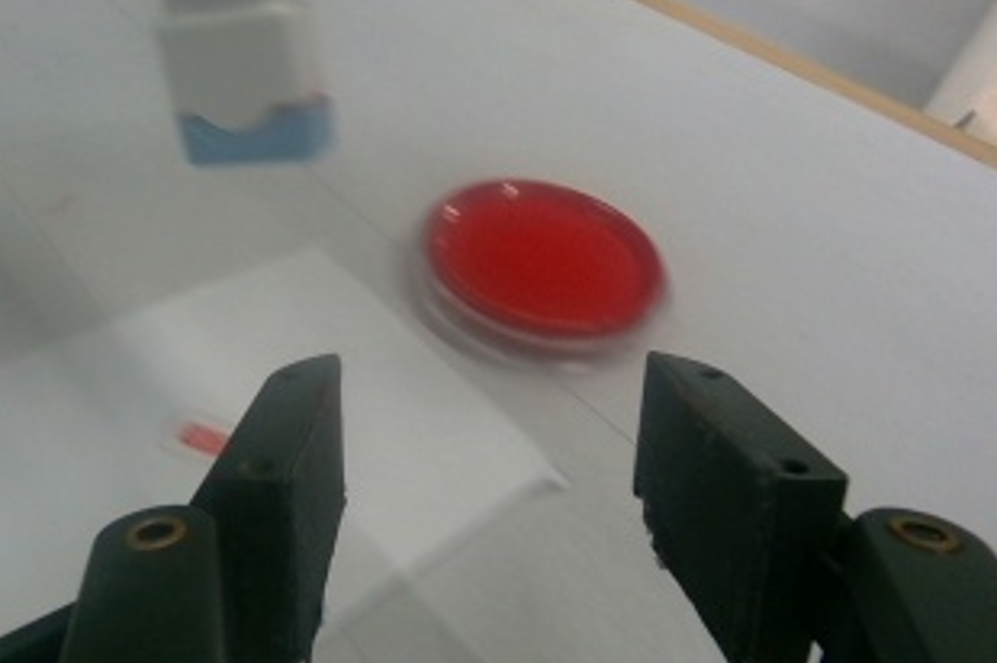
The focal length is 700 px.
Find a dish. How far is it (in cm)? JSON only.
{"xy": [538, 262], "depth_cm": 21.6}
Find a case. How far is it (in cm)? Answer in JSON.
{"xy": [239, 72], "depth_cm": 11.5}
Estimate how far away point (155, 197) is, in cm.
23.3
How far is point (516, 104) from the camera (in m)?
0.318
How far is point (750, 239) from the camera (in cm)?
26.5
